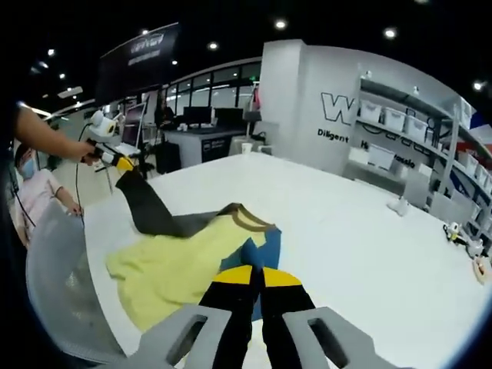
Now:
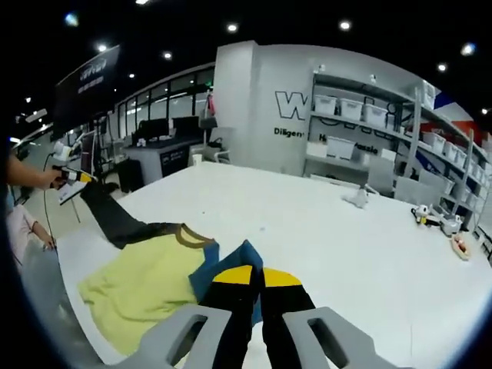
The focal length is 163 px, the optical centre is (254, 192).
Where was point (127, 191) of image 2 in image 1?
[163, 172]
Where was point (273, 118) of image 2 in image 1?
[317, 119]
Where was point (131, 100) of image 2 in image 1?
[172, 87]
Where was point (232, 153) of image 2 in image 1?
[275, 148]
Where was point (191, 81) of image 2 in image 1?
[235, 74]
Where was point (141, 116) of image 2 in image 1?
[181, 103]
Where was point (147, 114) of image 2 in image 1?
[189, 102]
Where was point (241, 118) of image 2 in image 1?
[286, 115]
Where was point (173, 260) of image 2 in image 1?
[230, 242]
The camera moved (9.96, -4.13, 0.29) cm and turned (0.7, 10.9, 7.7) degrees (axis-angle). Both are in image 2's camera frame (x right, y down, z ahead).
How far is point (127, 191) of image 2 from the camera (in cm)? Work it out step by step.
Match in image 1: (163, 172)
Lens distortion: too large to triangulate
Depth by eye ≈ 224.2 cm
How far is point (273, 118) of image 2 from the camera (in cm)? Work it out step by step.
Match in image 1: (317, 119)
Lens distortion: too large to triangulate
Depth by eye ≈ 245.7 cm
